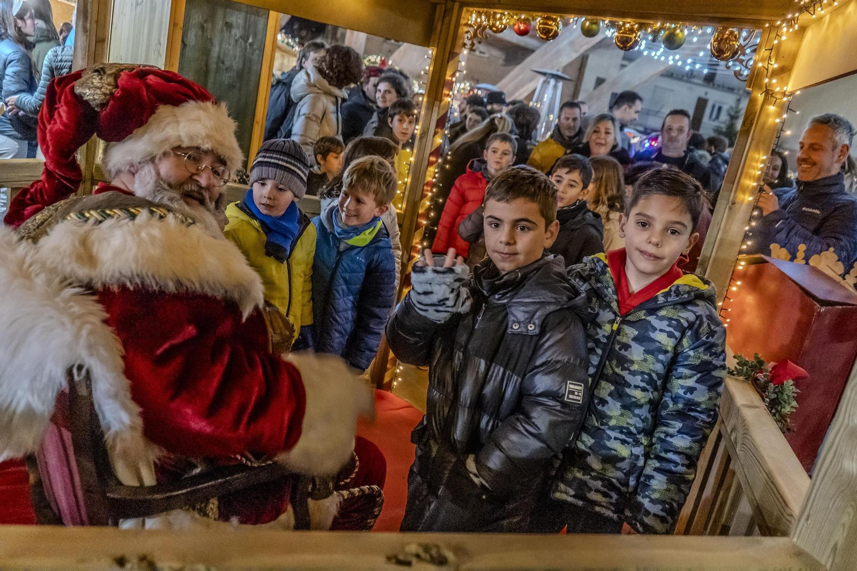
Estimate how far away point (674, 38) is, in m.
3.207
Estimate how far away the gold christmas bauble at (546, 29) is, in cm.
341.2
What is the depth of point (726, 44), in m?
3.038
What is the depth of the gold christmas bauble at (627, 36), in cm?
320.5
